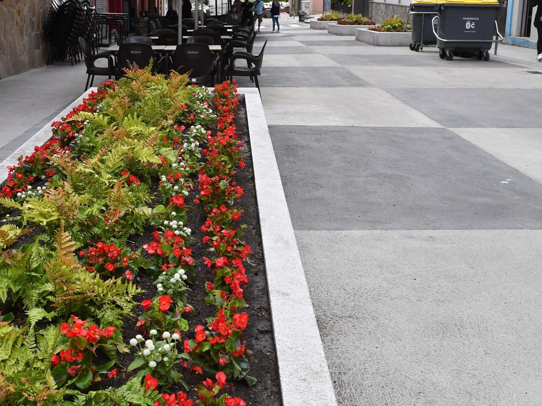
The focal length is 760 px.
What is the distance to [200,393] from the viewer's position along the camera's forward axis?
2504mm

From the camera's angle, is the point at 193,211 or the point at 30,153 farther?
the point at 30,153

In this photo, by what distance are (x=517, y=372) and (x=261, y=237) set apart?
1.47 meters

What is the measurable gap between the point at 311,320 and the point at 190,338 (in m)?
0.50

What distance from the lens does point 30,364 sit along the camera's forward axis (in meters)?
2.52

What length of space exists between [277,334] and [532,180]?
444 centimetres

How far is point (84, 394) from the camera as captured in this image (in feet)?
8.03

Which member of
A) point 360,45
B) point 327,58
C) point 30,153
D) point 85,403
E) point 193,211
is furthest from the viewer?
point 360,45

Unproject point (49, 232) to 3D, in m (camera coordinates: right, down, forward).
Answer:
(-1.13, 0.15, 3.78)

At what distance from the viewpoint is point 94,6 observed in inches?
725

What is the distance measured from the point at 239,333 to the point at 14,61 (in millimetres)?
11881

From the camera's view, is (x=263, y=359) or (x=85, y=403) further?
(x=263, y=359)

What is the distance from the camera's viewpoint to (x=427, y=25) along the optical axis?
21252mm

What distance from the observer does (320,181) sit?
21.7ft

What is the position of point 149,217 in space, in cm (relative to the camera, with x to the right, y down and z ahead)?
(-66, 8, 411)

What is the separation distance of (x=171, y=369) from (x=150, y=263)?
99cm

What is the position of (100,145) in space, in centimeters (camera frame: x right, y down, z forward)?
(-122, -41, 535)

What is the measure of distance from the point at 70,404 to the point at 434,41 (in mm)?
20881

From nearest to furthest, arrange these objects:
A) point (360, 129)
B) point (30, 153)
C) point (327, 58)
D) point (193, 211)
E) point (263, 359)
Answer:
point (263, 359) < point (193, 211) < point (30, 153) < point (360, 129) < point (327, 58)

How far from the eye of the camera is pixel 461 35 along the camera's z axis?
18500 millimetres

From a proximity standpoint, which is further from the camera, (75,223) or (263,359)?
(75,223)

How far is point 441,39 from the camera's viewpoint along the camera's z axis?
18.7 metres

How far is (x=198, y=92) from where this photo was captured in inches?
310
